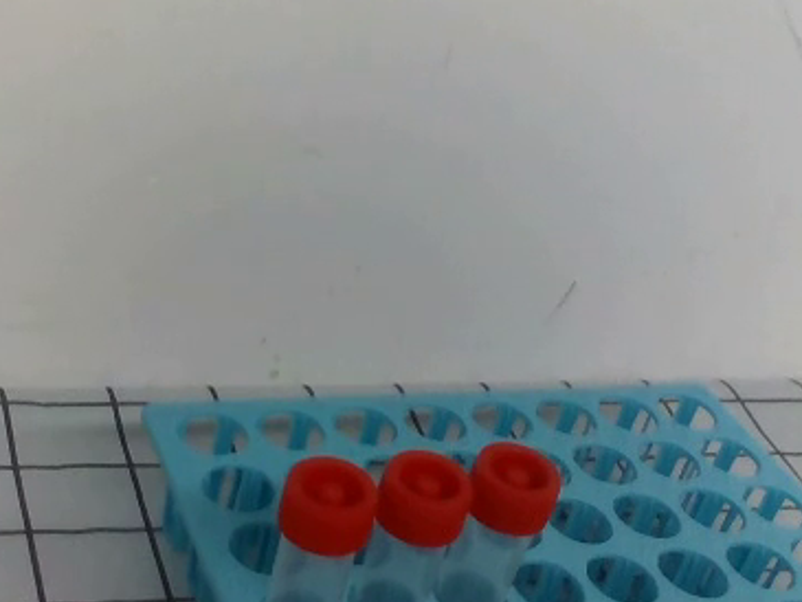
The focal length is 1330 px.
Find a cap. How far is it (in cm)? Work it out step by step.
Position in the image: (328, 495)
Edge pixels: (280, 506), (374, 506)
Apparent size = 374 - 280 = 94 px
Physical size ≈ 3.0 cm
Distance from the camera = focal length × physical size / apparent size = 1330 × 3.0 / 94 = 42.4 cm
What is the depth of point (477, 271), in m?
0.65
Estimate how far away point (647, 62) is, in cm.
59.8
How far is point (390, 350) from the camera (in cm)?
67.2
